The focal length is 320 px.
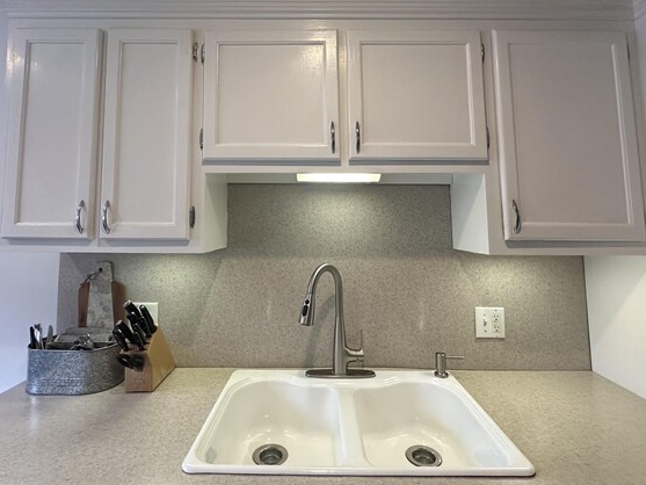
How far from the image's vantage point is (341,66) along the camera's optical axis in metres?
1.11

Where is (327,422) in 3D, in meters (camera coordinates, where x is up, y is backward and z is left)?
(-0.65, -1.12, -0.02)

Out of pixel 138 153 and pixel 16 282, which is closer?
pixel 138 153

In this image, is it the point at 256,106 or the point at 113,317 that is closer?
the point at 256,106

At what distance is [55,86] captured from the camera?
1122 mm

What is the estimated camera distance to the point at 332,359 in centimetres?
129

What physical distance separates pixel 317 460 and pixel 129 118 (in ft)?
4.25

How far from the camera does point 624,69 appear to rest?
1091 mm

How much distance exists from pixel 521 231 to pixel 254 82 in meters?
1.02

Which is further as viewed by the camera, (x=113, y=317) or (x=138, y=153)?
(x=113, y=317)

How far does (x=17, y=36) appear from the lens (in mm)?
1136

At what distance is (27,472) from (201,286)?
29.2 inches

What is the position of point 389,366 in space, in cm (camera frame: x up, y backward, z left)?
(-51, -131, -28)

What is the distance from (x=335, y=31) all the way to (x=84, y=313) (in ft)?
4.78

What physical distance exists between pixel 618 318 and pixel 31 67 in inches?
89.0

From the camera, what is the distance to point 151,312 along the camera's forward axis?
133 cm

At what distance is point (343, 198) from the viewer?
4.51 feet

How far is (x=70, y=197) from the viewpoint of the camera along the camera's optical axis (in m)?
1.09

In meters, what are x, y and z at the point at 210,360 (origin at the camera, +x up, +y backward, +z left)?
(-0.49, -1.33, 0.47)

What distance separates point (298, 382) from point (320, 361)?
16cm

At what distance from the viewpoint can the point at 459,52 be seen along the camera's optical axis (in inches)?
43.6
